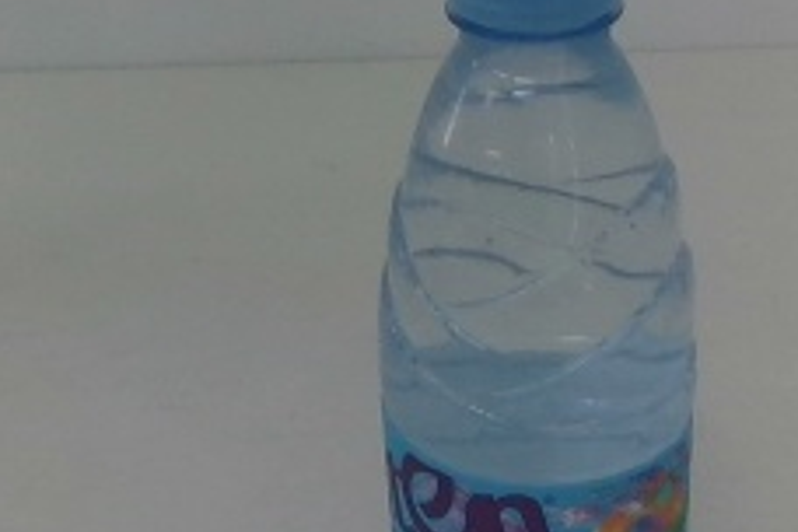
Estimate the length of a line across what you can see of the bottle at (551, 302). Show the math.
Physical span ≈ 6.0 cm
Endpoints: (383, 302), (691, 302)
Apparent span = 691 − 383 = 308 px
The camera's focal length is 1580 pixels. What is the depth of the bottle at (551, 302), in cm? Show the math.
Distance = focal length × physical span / apparent span = 1580 × 6.0 / 308 = 30.8 cm
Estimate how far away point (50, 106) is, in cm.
62.3
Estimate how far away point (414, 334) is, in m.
0.309
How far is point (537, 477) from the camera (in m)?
0.306
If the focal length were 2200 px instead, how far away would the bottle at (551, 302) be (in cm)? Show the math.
Distance = focal length × physical span / apparent span = 2200 × 6.0 / 308 = 42.9 cm
